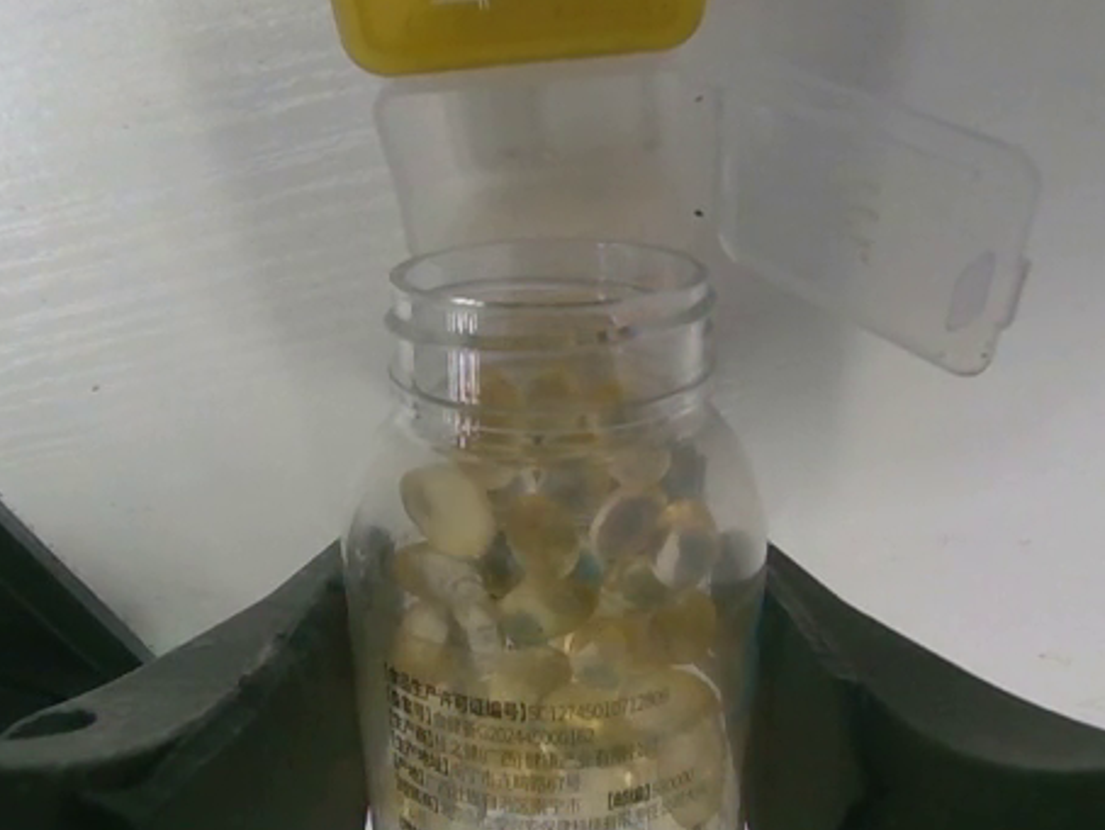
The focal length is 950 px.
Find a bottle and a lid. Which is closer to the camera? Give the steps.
Bottle: at (556, 539), depth ≈ 9.7 cm
Lid: at (874, 210), depth ≈ 14.6 cm
Compare the depths: 9.7 < 14.6
Closer to the camera: bottle
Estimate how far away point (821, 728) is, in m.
0.089
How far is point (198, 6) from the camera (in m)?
0.124
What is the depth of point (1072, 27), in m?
0.126
